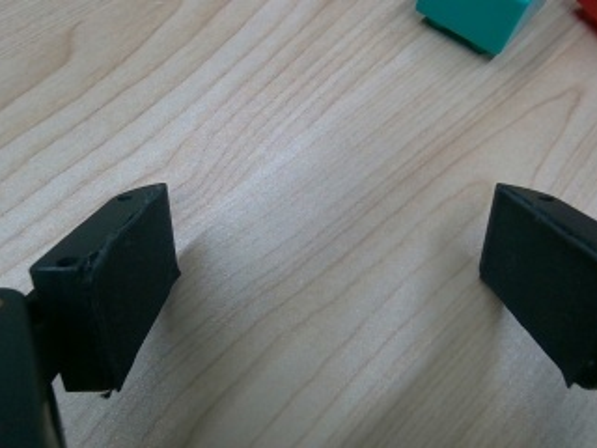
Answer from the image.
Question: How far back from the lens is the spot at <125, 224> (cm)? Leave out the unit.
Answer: 6.7

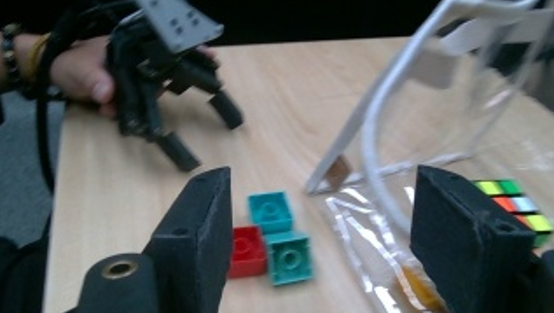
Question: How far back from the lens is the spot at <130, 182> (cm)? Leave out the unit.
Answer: 34.3

